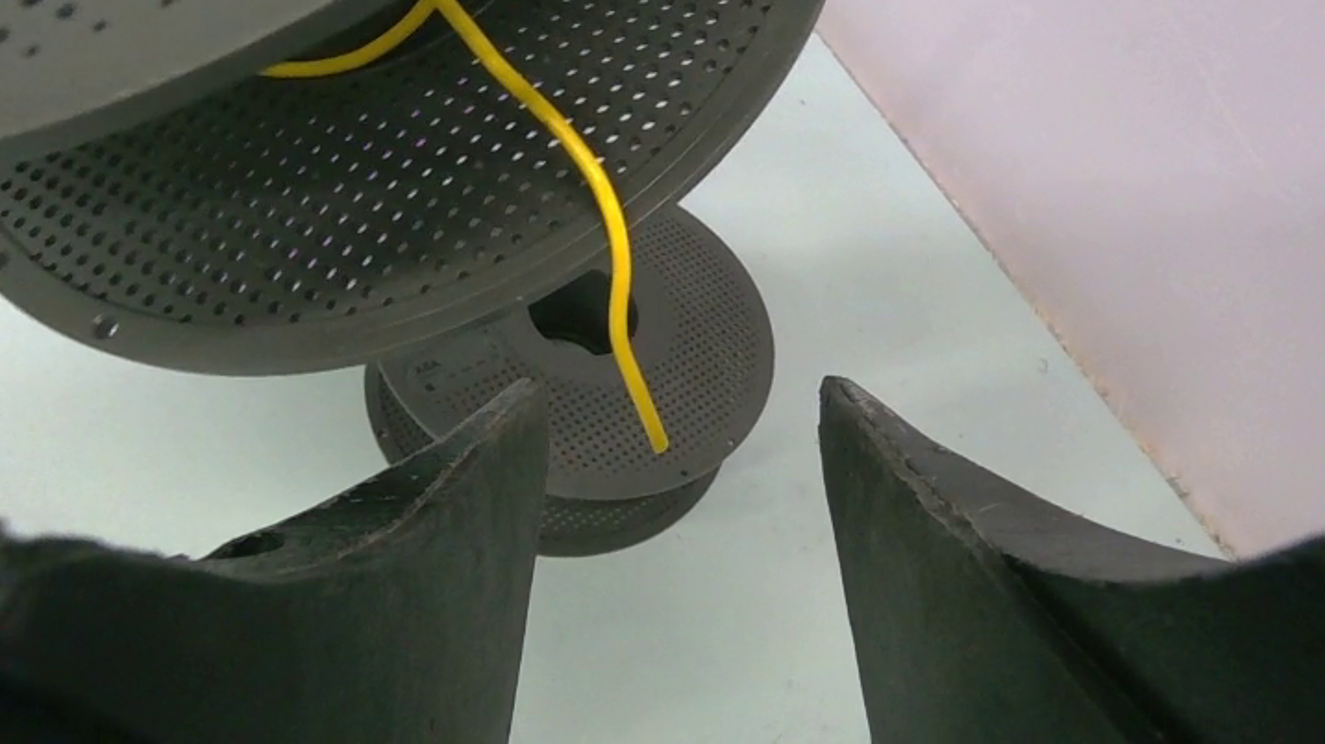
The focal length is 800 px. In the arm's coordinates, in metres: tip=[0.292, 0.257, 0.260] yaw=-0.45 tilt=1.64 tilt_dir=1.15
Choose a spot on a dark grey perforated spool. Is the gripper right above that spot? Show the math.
Dark grey perforated spool: at (317, 221)
Spot straight below the gripper: (487, 739)
Offset right in the image ≈ -0.068 m
Offset up in the image ≈ 0.008 m
Image right, in the arm's axes = (cos(yaw), sin(yaw)) = (cos(-0.45), sin(-0.45)) = (0.900, -0.435)
Image up, in the arm's axes = (-sin(yaw), cos(yaw)) = (0.435, 0.900)
Move = offset right · image right + offset up · image up = -0.068 · (0.900, -0.435) + 0.008 · (0.435, 0.900) = (-0.058, 0.037) m
Target = tip + move = (0.292, 0.257) + (-0.058, 0.037) = (0.234, 0.294) m
Distance to move = √((-0.058)² + 0.037²) = 0.069 m
Lined up (within 0.02 m)? 0.069 ≥ 0.02, so no
